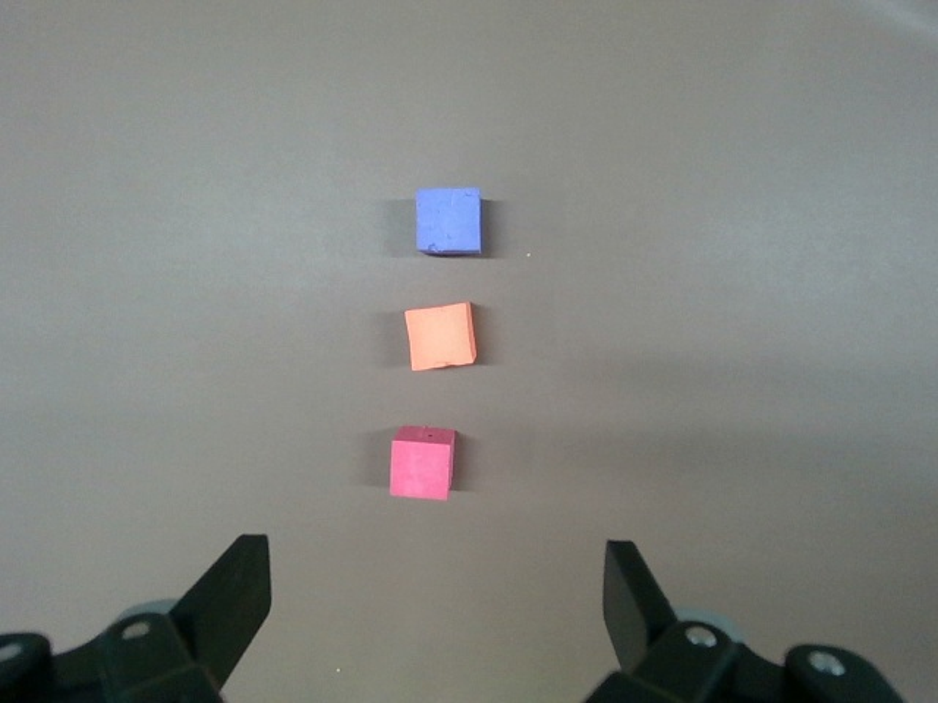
### Viewing this photo on a small screen that starts at the top and scrolls down, which of the purple-blue cube located at [450, 221] or the pinkish-red cube located at [421, 465] comes into view last?
a. the pinkish-red cube b. the purple-blue cube
a

### Suppose a haze effect is added that grows stronger toward the bottom of the picture; which of the pinkish-red cube located at [421, 465] or the orange block located at [441, 339] looks hazier?
a. the orange block b. the pinkish-red cube
b

### A horizontal line sweeps up the photo from the bottom edge. Which of the orange block located at [441, 339] or the purple-blue cube located at [450, 221] does it touch first?
a. the orange block b. the purple-blue cube
a

